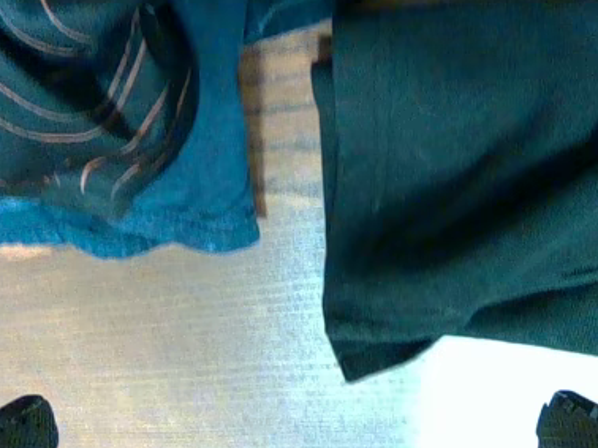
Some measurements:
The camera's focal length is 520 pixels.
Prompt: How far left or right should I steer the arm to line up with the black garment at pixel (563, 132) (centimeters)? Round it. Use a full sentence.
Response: Centering the tool tip on the black garment at pixel (563, 132) calls for a sideways translation of 9 cm to the right.

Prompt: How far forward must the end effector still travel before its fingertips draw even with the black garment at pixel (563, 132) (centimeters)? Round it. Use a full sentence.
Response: The approach-axis offset between the TCP and the black garment at pixel (563, 132) is 11 cm.

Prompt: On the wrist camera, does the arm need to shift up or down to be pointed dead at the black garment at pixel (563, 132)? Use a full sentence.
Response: In the camera picture, the vertical way to aim at the black garment at pixel (563, 132) is up.

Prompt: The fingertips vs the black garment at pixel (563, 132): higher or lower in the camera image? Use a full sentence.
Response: The fingertips are lower in the camera image.

